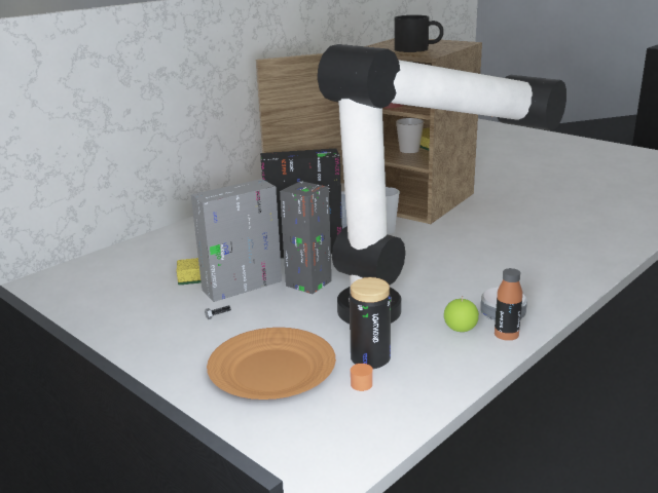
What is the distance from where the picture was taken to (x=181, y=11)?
1.688 m

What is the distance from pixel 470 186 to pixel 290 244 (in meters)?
0.689

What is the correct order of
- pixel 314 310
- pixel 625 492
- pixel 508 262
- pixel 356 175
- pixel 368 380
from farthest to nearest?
pixel 625 492 > pixel 508 262 > pixel 314 310 > pixel 356 175 > pixel 368 380

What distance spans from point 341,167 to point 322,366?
763mm

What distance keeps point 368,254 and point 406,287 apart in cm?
22.8

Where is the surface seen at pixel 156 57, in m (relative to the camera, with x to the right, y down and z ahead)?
(-0.402, -0.443, 1.672)

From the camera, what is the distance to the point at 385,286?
3.855 ft

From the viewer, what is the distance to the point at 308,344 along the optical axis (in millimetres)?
1263

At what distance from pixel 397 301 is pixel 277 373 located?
0.935 feet

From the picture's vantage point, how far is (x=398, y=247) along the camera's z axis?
131.2 cm

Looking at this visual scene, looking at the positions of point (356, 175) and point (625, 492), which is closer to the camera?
point (356, 175)

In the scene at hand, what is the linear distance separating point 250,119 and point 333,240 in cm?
50.5

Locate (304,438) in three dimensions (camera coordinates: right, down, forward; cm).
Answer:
(-3.6, 28.3, 105.5)

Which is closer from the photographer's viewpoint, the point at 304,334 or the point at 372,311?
the point at 372,311

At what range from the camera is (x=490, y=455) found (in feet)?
6.251

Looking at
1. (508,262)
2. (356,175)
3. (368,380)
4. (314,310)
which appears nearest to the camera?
(368,380)

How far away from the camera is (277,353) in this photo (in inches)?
49.46

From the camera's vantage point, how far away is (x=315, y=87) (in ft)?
5.705

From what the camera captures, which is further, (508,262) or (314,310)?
(508,262)

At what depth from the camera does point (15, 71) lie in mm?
1447

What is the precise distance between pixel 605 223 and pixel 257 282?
2.868 ft

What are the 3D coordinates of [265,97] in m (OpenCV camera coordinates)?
(-0.150, -0.356, 1.703)

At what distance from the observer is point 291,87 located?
1717 mm
